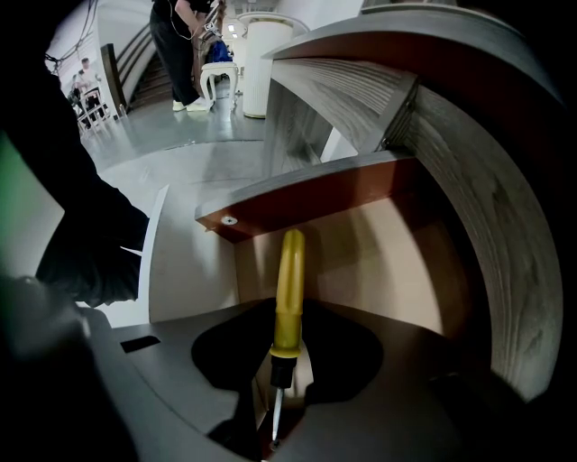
| the spot at pixel (262, 124) observed depth | 77.0 cm |
| the yellow-handled screwdriver at (288, 279) depth from viewpoint | 10.0 cm |
| the spot at pixel (343, 182) depth (from camera) | 8.6 cm |
| which farther the spot at pixel (314, 131) vs the spot at pixel (224, 204) | the spot at pixel (314, 131) |
| camera range to the spot at pixel (272, 207) | 9.6 cm |
| closest to lens, the spot at pixel (261, 115) or the spot at pixel (280, 203) | the spot at pixel (280, 203) |
